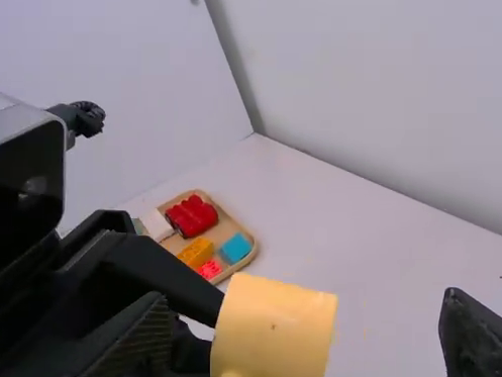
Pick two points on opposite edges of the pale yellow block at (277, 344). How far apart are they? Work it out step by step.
Actual size ~ 3.1 cm
Opposite edges: (215, 331), (328, 356)
Apparent size = sqrt((328 - 215)**2 + (356 - 331)**2) = 116 px
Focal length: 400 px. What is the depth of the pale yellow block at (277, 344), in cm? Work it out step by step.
Depth = focal length * actual size / apparent size = 400 * 3.1 / 116 = 10.7 cm
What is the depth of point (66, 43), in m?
0.661
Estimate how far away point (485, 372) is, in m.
0.072
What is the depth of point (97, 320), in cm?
13.5
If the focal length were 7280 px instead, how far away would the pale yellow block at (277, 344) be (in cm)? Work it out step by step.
Depth = focal length * actual size / apparent size = 7280 * 3.1 / 116 = 194.6 cm
